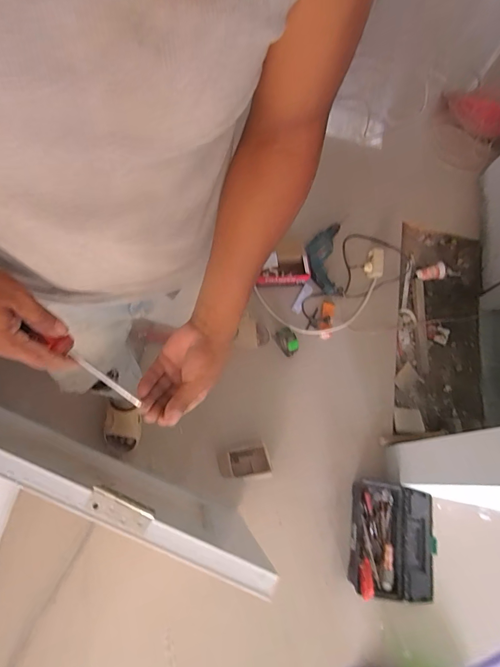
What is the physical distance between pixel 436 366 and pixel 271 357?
0.660 m

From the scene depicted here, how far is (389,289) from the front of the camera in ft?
4.993

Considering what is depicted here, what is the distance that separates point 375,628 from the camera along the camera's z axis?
1031mm

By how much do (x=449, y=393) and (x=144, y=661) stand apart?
1271 millimetres

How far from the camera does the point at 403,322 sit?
4.835 ft

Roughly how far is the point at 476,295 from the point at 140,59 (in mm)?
1653

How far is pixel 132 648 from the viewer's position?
894mm

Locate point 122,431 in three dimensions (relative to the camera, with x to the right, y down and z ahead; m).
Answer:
(-0.381, 0.295, 1.062)

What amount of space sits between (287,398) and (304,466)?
0.228 metres

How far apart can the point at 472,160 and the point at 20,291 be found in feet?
6.920

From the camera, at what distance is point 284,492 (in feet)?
3.715

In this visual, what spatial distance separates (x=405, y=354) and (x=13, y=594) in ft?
4.648

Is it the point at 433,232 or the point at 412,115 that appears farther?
the point at 412,115

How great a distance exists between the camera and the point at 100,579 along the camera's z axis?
37.28 inches

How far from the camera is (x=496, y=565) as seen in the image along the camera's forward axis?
3.640 feet

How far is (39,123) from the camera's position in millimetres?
206

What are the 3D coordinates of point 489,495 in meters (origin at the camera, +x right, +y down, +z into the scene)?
(0.710, 0.485, 1.116)

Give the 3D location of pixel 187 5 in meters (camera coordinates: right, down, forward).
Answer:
(-0.030, -0.152, 0.176)

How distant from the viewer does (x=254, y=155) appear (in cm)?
39.5

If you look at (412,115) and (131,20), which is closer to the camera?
(131,20)

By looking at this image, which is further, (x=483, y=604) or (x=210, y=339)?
(x=483, y=604)

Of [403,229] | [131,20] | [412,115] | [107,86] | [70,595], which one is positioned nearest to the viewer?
[131,20]

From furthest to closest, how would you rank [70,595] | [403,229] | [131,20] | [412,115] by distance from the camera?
[412,115] > [403,229] > [70,595] > [131,20]
